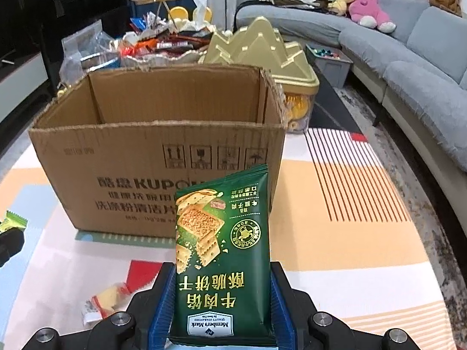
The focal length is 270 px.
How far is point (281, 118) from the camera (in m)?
0.197
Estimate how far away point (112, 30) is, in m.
1.755
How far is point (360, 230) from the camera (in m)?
0.304
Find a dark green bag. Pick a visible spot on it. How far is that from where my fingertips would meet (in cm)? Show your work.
Where the fingertips would meet: at (223, 270), depth ≈ 12.9 cm
Dark green bag: at (222, 234), depth ≈ 11.6 cm
Forward = object depth - fingertip depth = 11.6 - 12.9 = -1.3 cm
Right of the fingertips ≈ 0.0 cm
Down from the fingertips ≈ -2.0 cm
Straight-line distance = √(forward² + right² + down²) = √((-1.3)² + 0.0² + (-2.0)²) = 2.4 cm
